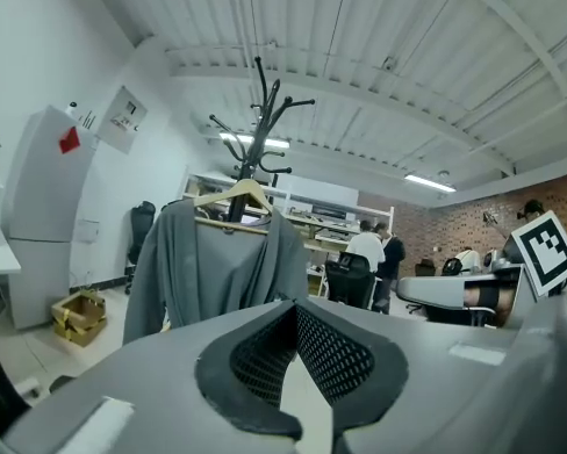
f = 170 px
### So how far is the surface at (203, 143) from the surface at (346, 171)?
2.97 m.

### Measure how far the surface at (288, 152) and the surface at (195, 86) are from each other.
1.92 m.

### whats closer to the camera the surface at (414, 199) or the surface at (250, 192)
The surface at (250, 192).

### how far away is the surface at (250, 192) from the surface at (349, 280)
1.30 m.

